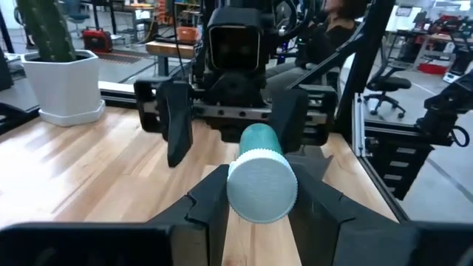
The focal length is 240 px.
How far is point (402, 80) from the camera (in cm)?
341.0
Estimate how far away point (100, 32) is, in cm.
476.8
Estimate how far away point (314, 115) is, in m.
0.217
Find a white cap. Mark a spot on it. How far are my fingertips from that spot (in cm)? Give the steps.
Where the fingertips would meet: pixel (260, 176), depth ≈ 11.0 cm
White cap: pixel (261, 182), depth ≈ 8.8 cm
Ahead = object depth - fingertip depth = 8.8 - 11.0 = -2.2 cm
Right of the fingertips ≈ -0.1 cm
Down from the fingertips ≈ -0.2 cm
Distance = sqrt(ahead^2 + right^2 + down^2) = sqrt((-2.2)^2 + (-0.1)^2 + (-0.2)^2) = 2.2 cm
